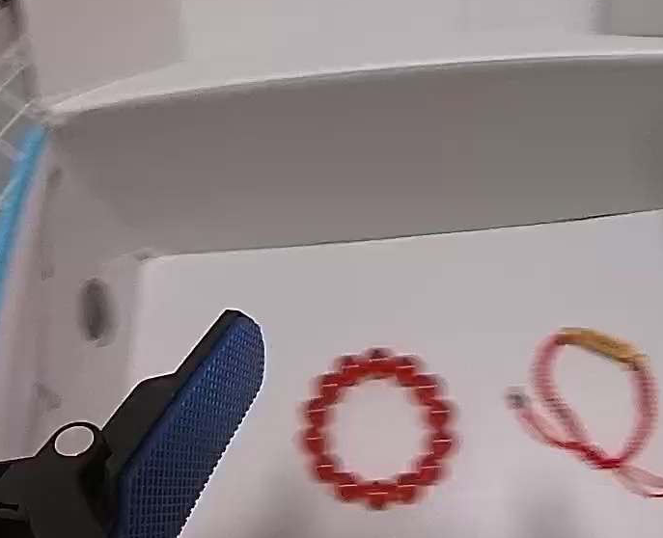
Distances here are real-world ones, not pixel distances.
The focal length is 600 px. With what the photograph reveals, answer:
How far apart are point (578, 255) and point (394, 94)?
5.60 inches

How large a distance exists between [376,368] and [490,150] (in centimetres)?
11.7

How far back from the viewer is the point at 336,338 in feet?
1.000

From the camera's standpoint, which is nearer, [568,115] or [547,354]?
[568,115]

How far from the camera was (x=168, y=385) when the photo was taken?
94 millimetres

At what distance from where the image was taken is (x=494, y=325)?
292 millimetres

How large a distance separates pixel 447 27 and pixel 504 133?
0.689ft

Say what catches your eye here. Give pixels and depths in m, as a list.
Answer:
- white box (405, 122): 0.250 m

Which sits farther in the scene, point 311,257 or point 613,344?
point 311,257

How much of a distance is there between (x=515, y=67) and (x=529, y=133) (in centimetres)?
4.1

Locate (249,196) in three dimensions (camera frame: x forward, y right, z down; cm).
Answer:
(29.6, -4.2, -3.5)

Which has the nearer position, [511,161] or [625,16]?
[511,161]

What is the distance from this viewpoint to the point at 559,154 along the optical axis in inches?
10.45

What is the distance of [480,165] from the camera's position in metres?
0.273

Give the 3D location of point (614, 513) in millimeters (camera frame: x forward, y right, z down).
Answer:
(234, 118, 118)

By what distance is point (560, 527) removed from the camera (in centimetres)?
23.7

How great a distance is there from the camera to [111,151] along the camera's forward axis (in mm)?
268

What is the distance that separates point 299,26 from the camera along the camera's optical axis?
0.434 m
